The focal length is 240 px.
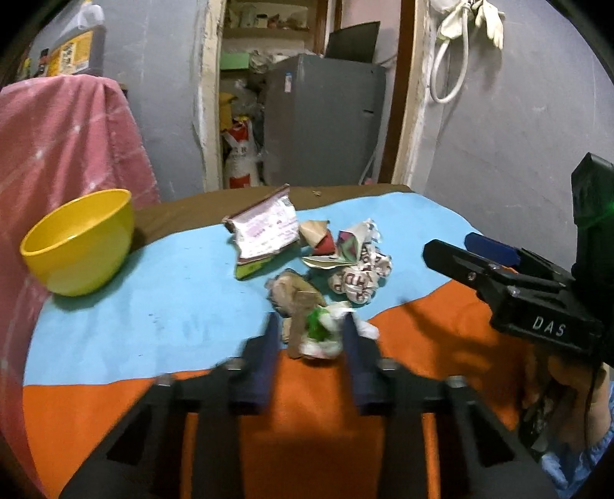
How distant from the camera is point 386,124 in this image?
101.3 cm

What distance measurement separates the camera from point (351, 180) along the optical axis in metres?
1.215

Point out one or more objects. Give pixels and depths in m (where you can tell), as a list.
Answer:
- yellow bowl [77, 246]
- printed white wad [361, 276]: 0.166 m
- grey fridge [322, 115]: 0.937 m
- flattened carton [265, 234]: 0.195 m
- brown paper wad [296, 296]
- pink checked cloth [65, 154]

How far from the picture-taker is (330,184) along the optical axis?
47.01 inches

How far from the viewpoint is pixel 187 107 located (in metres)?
0.457

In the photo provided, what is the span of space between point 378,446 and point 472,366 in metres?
0.088

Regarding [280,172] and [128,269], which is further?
[280,172]

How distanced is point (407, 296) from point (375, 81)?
1.188m

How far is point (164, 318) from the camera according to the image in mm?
146

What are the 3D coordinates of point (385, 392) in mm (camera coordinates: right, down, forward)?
(26, 44, 66)

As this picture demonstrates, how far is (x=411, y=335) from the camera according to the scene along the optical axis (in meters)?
0.144

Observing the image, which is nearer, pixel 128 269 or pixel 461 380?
pixel 461 380

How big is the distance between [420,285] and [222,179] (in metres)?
0.672

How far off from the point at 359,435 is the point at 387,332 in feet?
0.245

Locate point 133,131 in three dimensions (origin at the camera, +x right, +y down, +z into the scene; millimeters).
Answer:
(-385, -281, 352)

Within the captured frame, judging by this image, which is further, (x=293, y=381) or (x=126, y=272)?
(x=126, y=272)

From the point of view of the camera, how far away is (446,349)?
132 mm

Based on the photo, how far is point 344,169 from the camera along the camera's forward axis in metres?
1.159
